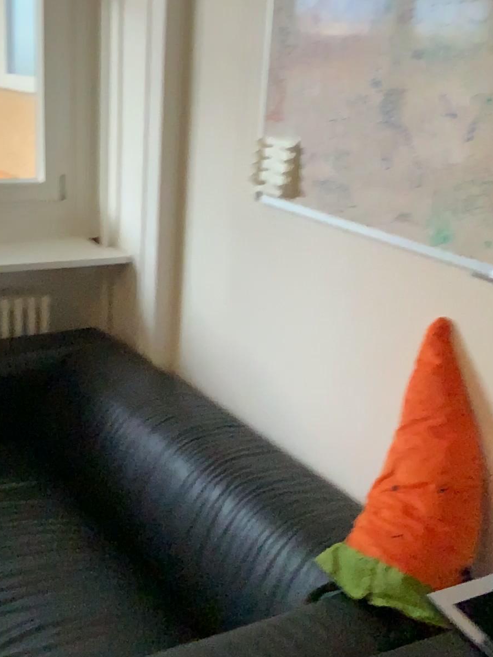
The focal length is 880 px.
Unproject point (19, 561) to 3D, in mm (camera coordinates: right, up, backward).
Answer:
(-518, -533, -1985)

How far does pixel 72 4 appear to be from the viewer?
3.28m

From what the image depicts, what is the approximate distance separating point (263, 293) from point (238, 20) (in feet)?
2.31

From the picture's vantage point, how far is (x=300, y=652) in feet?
4.65

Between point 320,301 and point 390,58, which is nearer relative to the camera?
point 390,58

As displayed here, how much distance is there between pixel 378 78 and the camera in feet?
5.85

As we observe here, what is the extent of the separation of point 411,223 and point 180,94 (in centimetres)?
101

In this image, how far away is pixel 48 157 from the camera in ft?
11.5

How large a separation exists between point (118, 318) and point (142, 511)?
42.6 inches

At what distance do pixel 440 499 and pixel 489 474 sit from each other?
10cm

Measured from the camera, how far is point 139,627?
1.80 m

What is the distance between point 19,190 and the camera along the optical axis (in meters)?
3.03

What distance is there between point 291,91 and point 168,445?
908 millimetres

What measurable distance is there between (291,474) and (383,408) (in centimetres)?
26

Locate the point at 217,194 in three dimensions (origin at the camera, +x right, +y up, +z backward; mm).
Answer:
(-81, 374, -2446)

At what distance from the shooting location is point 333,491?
195cm

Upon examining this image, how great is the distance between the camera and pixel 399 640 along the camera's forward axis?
4.67 ft

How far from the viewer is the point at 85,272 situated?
10.0ft

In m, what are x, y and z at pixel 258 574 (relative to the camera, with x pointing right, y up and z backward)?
(0.03, -0.51, -1.84)
